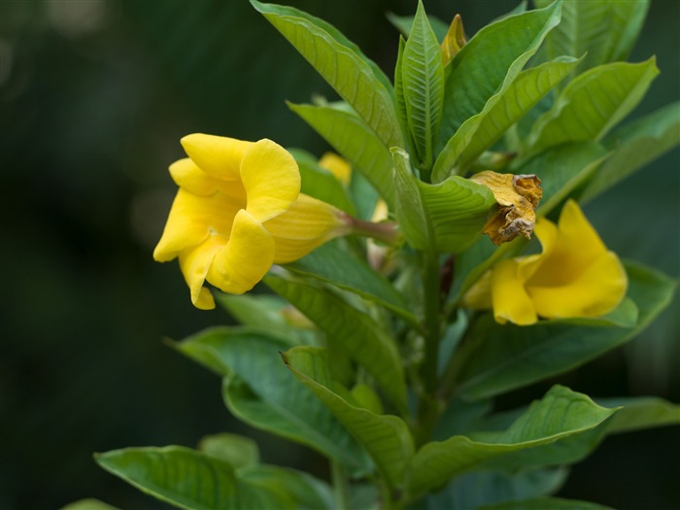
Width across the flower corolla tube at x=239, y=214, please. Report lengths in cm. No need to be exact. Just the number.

5

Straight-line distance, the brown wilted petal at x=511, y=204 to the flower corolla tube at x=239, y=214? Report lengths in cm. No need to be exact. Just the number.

7

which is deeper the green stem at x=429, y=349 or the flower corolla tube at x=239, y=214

green stem

